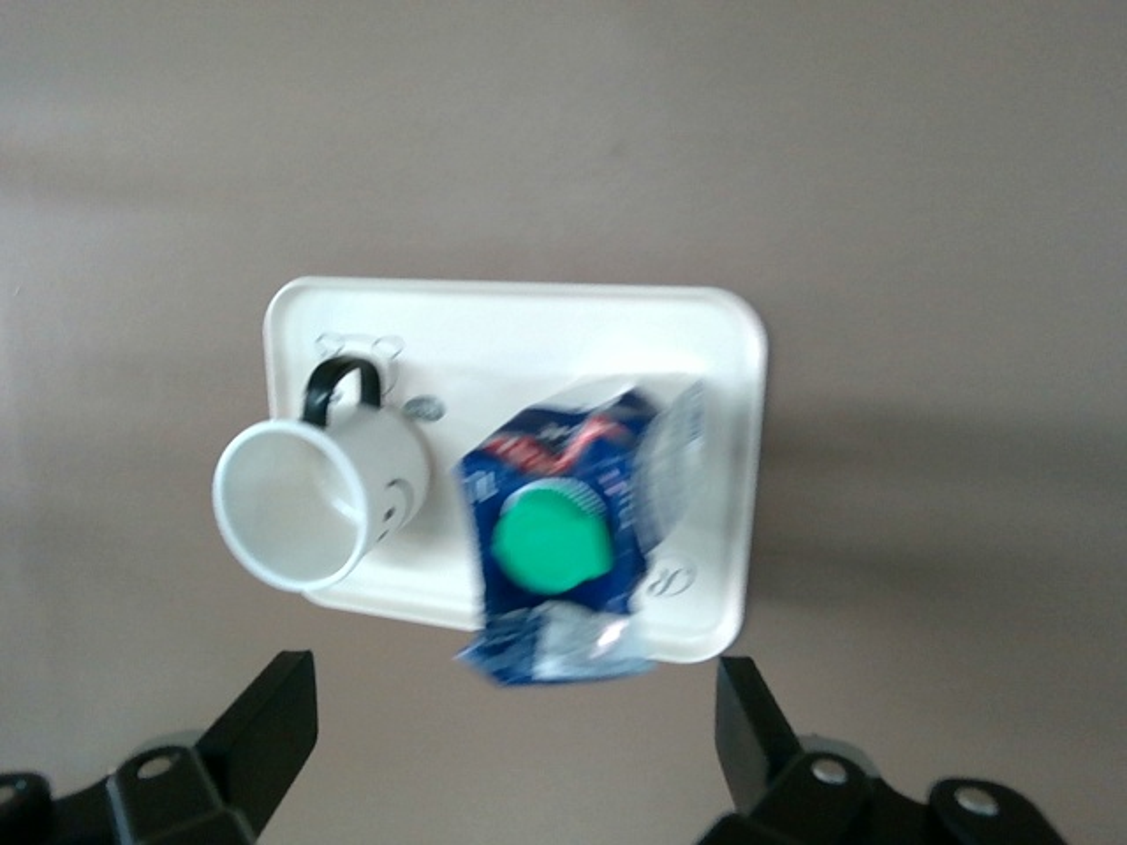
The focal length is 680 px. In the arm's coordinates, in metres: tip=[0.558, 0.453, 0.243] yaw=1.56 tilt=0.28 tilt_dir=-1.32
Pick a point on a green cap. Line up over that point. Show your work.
Green cap: at (550, 541)
Spot straight below the gripper: (571, 593)
Offset right in the picture ≈ -0.006 m
Offset up in the picture ≈ 0.017 m
Picture right, in the arm's axes = (cos(yaw), sin(yaw)) = (cos(1.56), sin(1.56)) = (0.011, 1.000)
Picture up, in the arm's axes = (-sin(yaw), cos(yaw)) = (-1.000, 0.011)
Move = offset right × picture right + offset up × picture up = -0.006 × (0.011, 1.000) + 0.017 × (-1.000, 0.011) = (-0.017, -0.006) m
New position = tip + move = (0.558, 0.453) + (-0.017, -0.006) = (0.541, 0.447) m
Distance to move = √((-0.017)² + (-0.006)²) = 0.018 m
Lined up to begin with (within 0.02 m)? 0.018 < 0.02, so yes
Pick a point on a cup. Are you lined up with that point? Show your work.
Cup: at (310, 493)
Spot straight below the gripper: (571, 593)
Offset right in the picture ≈ -0.215 m
Offset up in the picture ≈ -0.031 m (measured parallel to the ground, though from here the point appears above the landing spot)
Picture right, in the arm's axes = (cos(yaw), sin(yaw)) = (cos(1.56), sin(1.56)) = (0.011, 1.000)
Picture up, in the arm's axes = (-sin(yaw), cos(yaw)) = (-1.000, 0.011)
Move = offset right × picture right + offset up × picture up = -0.215 × (0.011, 1.000) + (-0.031) × (-1.000, 0.011) = (0.029, -0.215) m
New position = tip + move = (0.558, 0.453) + (0.029, -0.215) = (0.587, 0.238) m
Distance to move = √(0.029² + (-0.215)²) = 0.217 m
Lined up (within 0.02 m)? 0.217 ≥ 0.02, so no
